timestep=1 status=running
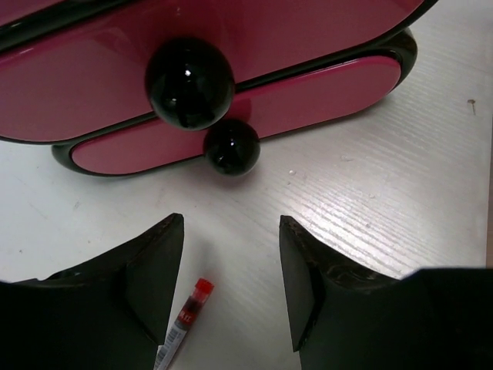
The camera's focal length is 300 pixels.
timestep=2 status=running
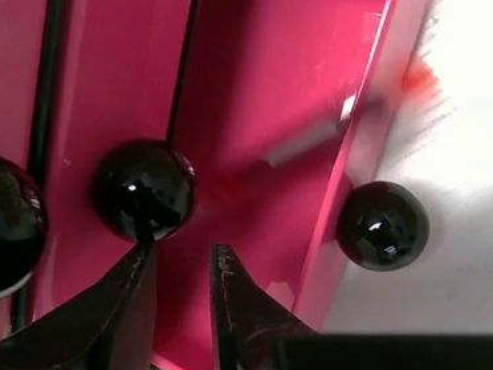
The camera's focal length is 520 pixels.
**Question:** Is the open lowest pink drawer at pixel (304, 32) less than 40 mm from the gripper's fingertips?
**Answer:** no

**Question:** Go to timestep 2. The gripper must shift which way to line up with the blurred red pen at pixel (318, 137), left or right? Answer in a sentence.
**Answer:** To grasp the blurred red pen at pixel (318, 137), the jaws have to slide right.

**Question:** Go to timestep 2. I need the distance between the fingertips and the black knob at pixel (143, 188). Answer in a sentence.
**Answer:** Distance from the claw tips to the black knob at pixel (143, 188) is estimated at 23 mm.

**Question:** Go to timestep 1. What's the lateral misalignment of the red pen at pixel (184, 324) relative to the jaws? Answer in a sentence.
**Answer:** To be in line with the red pen at pixel (184, 324), the fingertips should slide 26 mm to the left.

